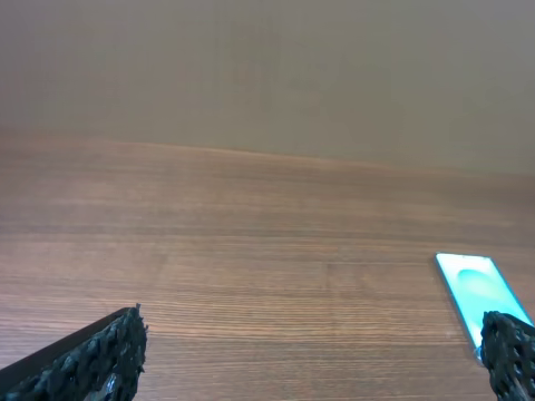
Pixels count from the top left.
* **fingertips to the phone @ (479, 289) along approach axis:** 0.229 metres
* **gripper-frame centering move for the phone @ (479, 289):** 0.168 metres to the right and 0.177 metres down
